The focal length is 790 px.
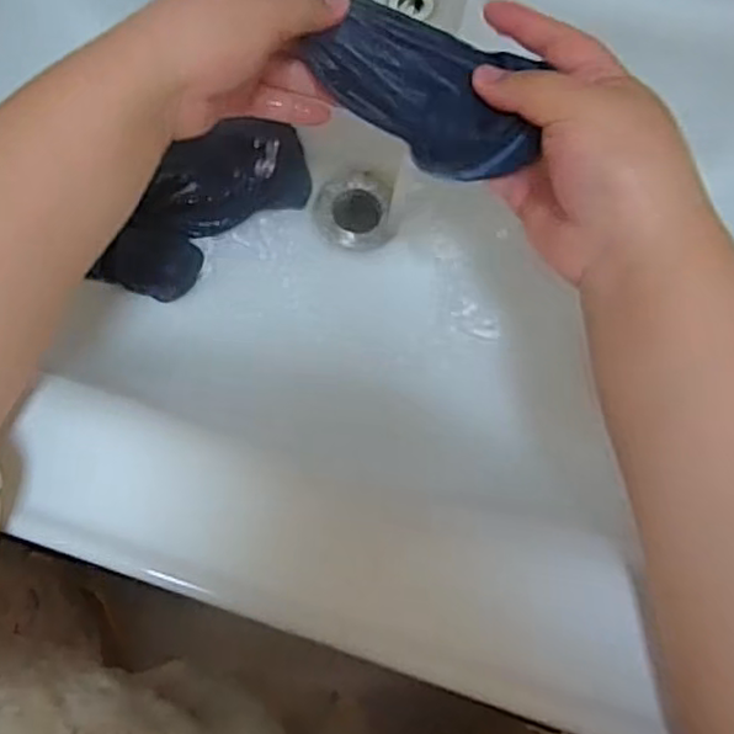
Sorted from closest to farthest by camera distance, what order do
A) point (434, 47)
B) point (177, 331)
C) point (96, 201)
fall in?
point (96, 201) → point (434, 47) → point (177, 331)

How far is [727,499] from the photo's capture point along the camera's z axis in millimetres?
317

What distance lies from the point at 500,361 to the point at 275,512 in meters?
0.194

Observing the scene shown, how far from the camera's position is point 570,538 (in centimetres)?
42.3

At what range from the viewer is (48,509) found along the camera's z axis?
326 mm

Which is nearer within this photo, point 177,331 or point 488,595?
point 488,595

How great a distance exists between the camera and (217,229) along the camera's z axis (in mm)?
514

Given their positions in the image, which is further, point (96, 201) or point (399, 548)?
point (399, 548)

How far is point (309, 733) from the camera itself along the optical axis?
43.1cm

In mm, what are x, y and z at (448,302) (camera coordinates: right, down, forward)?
(47, -47, 535)

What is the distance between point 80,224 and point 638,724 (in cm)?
28.1

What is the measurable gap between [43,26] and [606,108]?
13.94 inches

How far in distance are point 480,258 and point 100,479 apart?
0.296 meters

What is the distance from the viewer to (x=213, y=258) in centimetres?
51.0

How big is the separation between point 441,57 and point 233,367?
214 millimetres

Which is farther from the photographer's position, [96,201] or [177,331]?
[177,331]

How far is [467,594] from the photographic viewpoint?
38.9cm

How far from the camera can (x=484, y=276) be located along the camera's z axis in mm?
540

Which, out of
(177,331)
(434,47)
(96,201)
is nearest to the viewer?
(96,201)

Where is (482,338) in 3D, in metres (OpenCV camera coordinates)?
(0.065, -0.024, 0.529)

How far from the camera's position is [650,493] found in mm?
339

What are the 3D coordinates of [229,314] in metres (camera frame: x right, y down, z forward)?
(-0.090, -0.035, 0.499)

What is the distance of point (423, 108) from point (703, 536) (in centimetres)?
20.6
